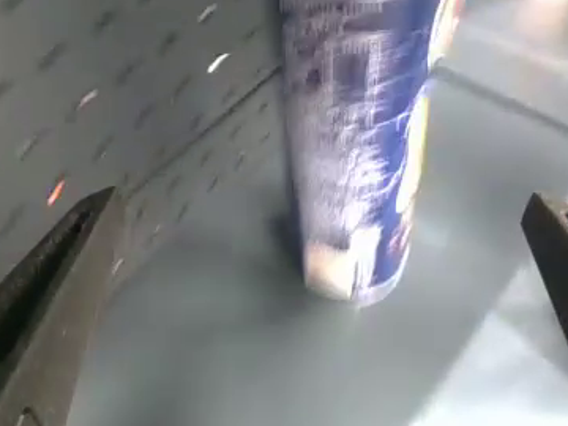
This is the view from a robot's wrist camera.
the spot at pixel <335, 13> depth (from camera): 5.8 inches
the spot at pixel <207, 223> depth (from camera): 12.1 inches
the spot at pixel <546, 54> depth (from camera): 15.9 inches
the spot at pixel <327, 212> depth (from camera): 8.6 inches
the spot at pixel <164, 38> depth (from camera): 9.3 inches
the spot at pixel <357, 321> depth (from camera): 10.6 inches
